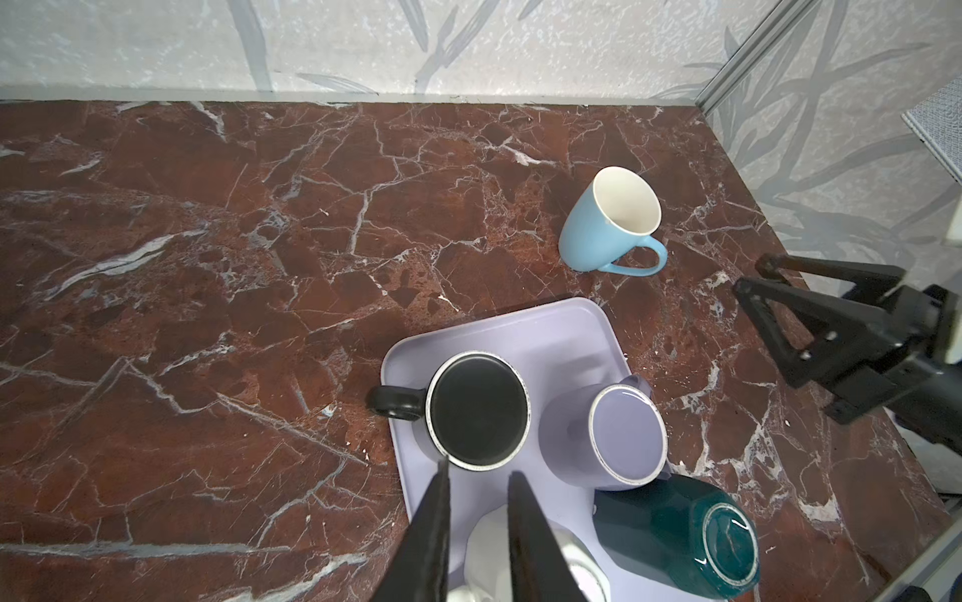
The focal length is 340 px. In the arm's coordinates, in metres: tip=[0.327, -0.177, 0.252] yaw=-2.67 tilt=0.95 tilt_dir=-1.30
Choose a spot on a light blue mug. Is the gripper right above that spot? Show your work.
Light blue mug: pixel (629, 209)
Where the gripper would land: (407, 480)
Gap right in the picture ≈ 0.227 m
Gap up in the picture ≈ 0.266 m
Picture right, in the arm's axes = (cos(yaw), sin(yaw)) = (cos(-2.67), sin(-2.67)) = (-0.891, -0.454)
Picture up, in the arm's axes = (-sin(yaw), cos(yaw)) = (0.454, -0.891)
Move = gap right · picture right + gap up · picture up = 0.227 · (-0.891, -0.454) + 0.266 · (0.454, -0.891) = (-0.081, -0.340) m
Target = tip + move = (0.327, -0.177) + (-0.081, -0.340) = (0.246, -0.517) m
Length of the move = √((-0.081)² + (-0.340)²) = 0.350 m
Lined up (within 0.02 m)? 0.350 ≥ 0.02, so no
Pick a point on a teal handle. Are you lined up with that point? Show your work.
Teal handle: pixel (646, 241)
Where the gripper would land: (407, 480)
Gap right in the picture ≈ 0.227 m
Gap up in the picture ≈ 0.216 m
Picture right, in the arm's axes = (cos(yaw), sin(yaw)) = (cos(-2.67), sin(-2.67)) = (-0.891, -0.454)
Picture up, in the arm's axes = (-sin(yaw), cos(yaw)) = (0.454, -0.891)
Move = gap right · picture right + gap up · picture up = 0.227 · (-0.891, -0.454) + 0.216 · (0.454, -0.891) = (-0.104, -0.296) m
Target = tip + move = (0.327, -0.177) + (-0.104, -0.296) = (0.223, -0.473) m
Length of the move = √((-0.104)² + (-0.296)²) = 0.314 m
Lined up (within 0.02 m)? 0.314 ≥ 0.02, so no
